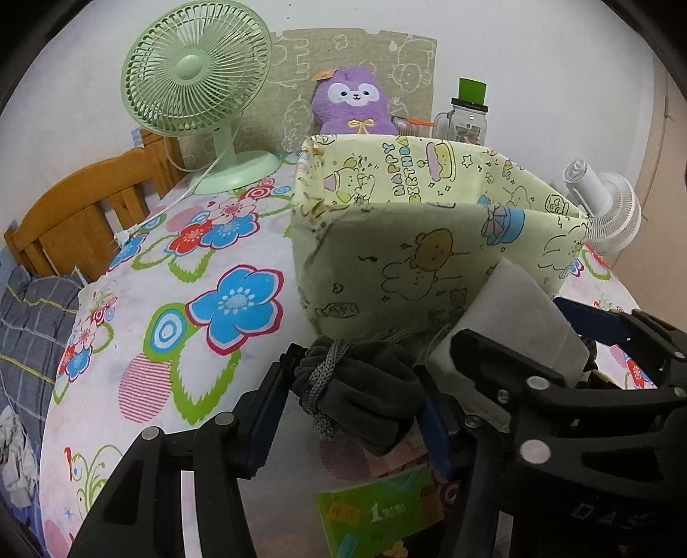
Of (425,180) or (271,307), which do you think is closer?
(271,307)

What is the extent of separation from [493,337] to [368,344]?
0.060 m

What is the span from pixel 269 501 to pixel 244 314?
134 millimetres

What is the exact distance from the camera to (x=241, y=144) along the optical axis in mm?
462

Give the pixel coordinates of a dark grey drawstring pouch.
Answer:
(360,395)

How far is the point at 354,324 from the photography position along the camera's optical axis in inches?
5.97

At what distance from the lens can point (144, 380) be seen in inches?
5.85

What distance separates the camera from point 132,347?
16.6 cm

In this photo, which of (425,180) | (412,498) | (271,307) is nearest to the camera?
(412,498)

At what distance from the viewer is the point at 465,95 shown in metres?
0.332

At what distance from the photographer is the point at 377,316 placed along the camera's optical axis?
0.482ft

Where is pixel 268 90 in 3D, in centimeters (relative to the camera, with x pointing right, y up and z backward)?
(-15.6, 41.9, -38.7)

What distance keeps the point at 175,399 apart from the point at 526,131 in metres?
0.859

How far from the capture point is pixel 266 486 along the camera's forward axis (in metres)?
0.112

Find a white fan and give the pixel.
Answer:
(610, 209)

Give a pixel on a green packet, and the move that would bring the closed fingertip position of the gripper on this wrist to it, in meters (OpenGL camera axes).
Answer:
(378, 511), offset (0.014, -0.055, 0.045)

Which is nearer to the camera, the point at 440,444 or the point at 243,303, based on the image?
the point at 440,444

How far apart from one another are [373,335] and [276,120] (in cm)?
50.9

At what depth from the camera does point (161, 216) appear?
1.052 ft

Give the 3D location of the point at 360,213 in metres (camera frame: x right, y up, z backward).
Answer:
(0.005, 0.034, -0.099)

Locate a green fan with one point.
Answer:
(202, 85)

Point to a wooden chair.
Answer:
(81, 215)

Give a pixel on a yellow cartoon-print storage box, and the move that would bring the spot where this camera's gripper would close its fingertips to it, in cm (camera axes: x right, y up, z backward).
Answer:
(429, 231), offset (3.6, 6.4, 2.4)
